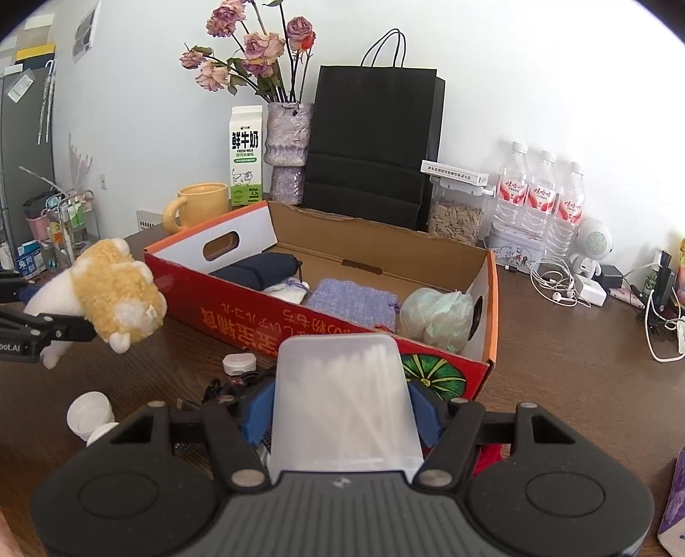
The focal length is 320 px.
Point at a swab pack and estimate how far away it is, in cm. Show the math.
Pixel: (342, 393)
Opposite edges: (273, 408), (412, 405)
Apparent size = √((412 − 273)² + (408 − 405)²) = 139 px
Physical size ≈ 5.2 cm
Distance from the camera = focal length × physical size ÷ apparent size = 320 × 5.2 ÷ 139 = 12.0 cm
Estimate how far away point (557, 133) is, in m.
0.457
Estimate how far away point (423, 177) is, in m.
0.532
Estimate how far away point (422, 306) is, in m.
0.276
